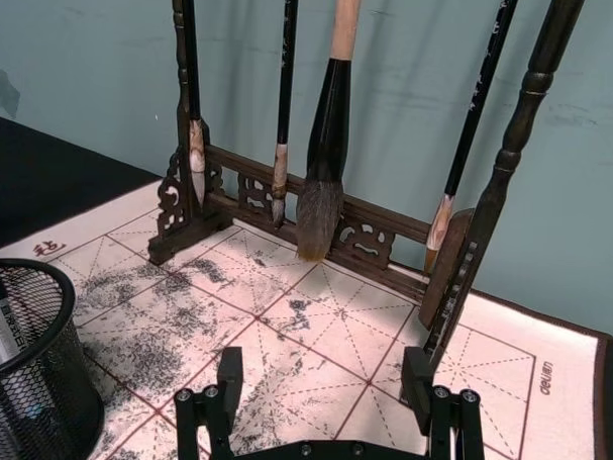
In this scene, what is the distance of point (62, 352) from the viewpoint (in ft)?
0.605

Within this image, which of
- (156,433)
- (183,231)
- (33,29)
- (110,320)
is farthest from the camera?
(33,29)

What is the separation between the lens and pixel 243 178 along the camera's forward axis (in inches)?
12.97

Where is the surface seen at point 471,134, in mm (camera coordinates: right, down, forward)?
(86, -50, 208)

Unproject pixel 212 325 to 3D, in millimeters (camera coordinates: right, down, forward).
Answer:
(-73, 74, 308)

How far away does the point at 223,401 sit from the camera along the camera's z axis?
0.131 meters

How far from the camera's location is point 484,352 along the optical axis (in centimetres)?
30.7

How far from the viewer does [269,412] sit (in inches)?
9.85

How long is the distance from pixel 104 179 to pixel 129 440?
1.192 ft

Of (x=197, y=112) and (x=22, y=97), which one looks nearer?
(x=197, y=112)

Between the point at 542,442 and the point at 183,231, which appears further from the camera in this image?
the point at 183,231

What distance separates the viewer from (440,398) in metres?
0.134

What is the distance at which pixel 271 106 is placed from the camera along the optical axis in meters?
0.409

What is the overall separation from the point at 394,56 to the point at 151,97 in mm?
303

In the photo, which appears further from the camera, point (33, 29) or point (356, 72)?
point (33, 29)

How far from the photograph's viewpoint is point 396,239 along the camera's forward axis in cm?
39.6

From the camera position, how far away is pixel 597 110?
0.924 ft

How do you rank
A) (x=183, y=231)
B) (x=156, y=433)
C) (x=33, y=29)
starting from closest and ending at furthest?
(x=156, y=433)
(x=183, y=231)
(x=33, y=29)

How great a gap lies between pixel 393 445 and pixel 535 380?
12.6cm

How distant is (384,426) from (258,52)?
34.4 cm

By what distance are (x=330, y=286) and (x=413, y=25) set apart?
0.742 feet

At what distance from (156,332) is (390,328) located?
183mm

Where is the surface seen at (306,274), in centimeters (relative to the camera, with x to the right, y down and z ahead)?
(0.0, 4.1, 37.1)
